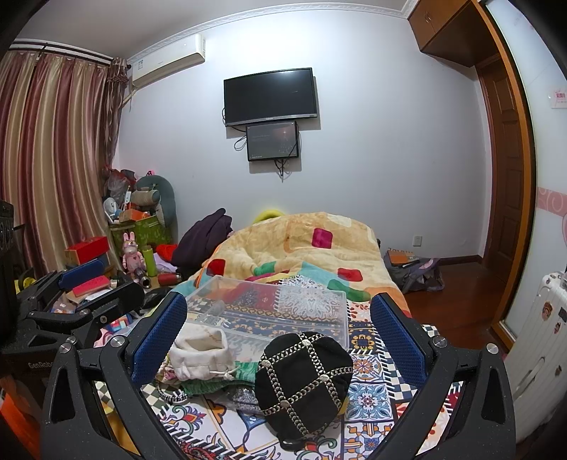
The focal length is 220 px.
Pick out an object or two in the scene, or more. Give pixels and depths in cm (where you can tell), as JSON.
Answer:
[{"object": "white suitcase", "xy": [539, 340]}, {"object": "chain grid", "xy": [305, 379]}, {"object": "cream drawstring pouch", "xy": [198, 354], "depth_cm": 20.3}, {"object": "clear plastic box", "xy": [273, 308]}]

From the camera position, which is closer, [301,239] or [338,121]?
[301,239]

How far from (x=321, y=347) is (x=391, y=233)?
5.686 ft

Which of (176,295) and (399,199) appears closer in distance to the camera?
(176,295)

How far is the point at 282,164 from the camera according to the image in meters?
1.66

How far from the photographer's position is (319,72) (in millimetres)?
1378

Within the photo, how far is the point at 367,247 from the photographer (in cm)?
89.1

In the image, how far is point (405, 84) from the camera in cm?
127.4

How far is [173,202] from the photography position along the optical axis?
1793 mm

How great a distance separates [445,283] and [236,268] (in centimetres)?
163.6

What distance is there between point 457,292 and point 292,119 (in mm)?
1853

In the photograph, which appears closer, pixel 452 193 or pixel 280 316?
pixel 280 316

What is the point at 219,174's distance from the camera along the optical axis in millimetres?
1751

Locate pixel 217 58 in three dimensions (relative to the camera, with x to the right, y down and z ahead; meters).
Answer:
(-0.534, -1.589, 1.437)

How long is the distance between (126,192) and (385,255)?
2.33 metres

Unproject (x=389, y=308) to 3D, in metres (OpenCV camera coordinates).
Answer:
(0.054, 0.035, 0.091)

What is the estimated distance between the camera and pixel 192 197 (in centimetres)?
184.4

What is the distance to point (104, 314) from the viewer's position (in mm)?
91
